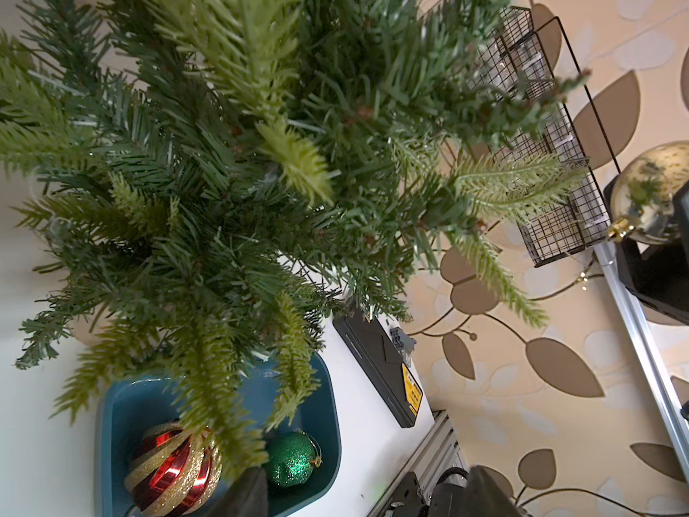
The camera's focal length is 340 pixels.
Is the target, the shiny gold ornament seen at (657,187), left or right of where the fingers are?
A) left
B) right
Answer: B)
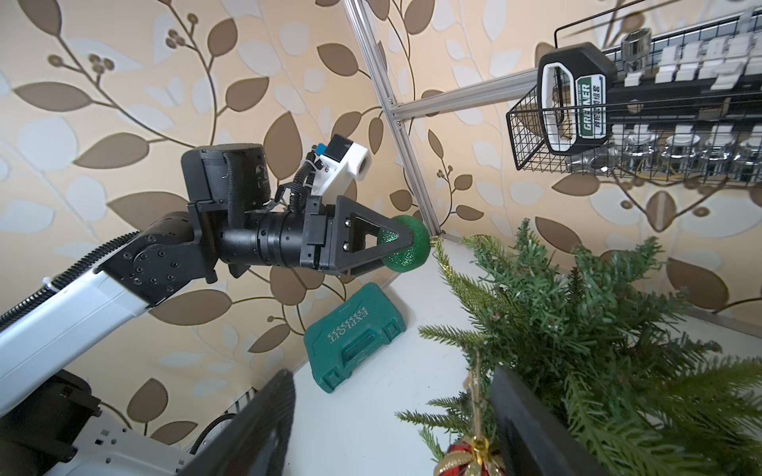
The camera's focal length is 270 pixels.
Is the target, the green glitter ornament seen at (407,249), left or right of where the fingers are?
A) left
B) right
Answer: B)
